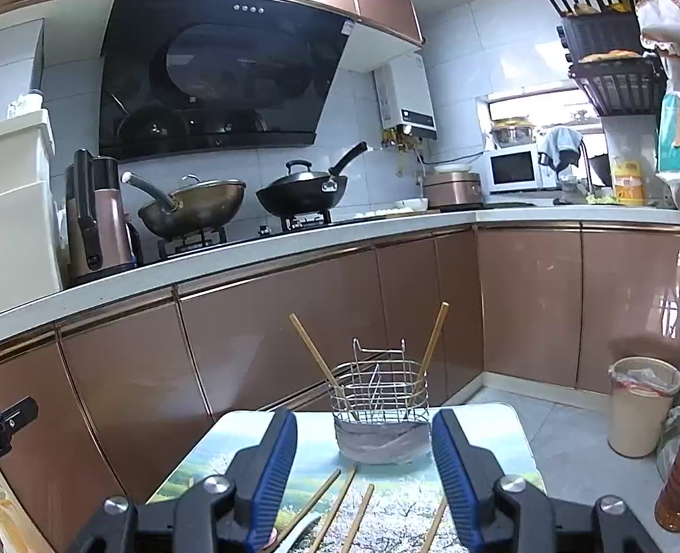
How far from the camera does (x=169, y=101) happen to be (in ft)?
3.135

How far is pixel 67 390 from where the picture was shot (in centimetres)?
49.2

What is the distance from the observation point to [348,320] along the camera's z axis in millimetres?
938

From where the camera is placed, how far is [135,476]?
0.560m

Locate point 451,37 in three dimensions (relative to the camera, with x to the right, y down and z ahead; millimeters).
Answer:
(628, -1482, 1710)

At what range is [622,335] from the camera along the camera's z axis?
94.4 cm

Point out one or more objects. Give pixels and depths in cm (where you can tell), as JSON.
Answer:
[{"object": "wire utensil basket", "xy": [381, 396]}, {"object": "bin", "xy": [642, 405], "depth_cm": 71.0}, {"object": "picture-printed table", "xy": [485, 430], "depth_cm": 50.5}]

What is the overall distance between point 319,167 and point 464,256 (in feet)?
2.459

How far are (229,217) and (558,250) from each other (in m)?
1.111

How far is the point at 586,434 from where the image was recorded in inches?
37.30

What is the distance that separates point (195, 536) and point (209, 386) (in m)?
0.704

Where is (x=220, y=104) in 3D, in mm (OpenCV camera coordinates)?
(-417, -607, 1075)

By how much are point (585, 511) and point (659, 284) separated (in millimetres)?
1255

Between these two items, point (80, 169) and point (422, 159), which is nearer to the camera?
point (80, 169)

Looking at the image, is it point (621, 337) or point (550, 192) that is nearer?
point (621, 337)

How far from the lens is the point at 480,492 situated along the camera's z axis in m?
0.067

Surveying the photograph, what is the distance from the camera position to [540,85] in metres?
1.452

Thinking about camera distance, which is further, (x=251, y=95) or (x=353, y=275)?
(x=251, y=95)
